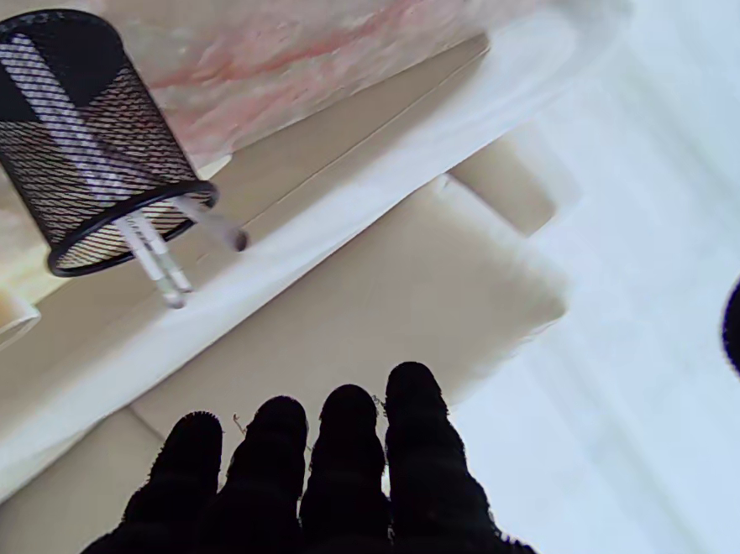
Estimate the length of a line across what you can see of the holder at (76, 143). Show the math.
True size ≈ 7.4 cm
Opposite edges: (25, 206), (163, 117)
Size in the image = √((163 - 25)² + (206 - 117)²) = 164 px
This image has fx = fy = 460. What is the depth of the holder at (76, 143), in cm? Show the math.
Depth = focal length · true size / size in the image = 460 · 7.4 / 164 = 20.8 cm
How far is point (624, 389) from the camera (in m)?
0.55
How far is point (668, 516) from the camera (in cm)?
52.5
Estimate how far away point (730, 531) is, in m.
0.54
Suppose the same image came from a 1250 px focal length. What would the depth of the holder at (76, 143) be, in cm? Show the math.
Depth = focal length · true size / size in the image = 1250 · 7.4 / 164 = 56.4 cm
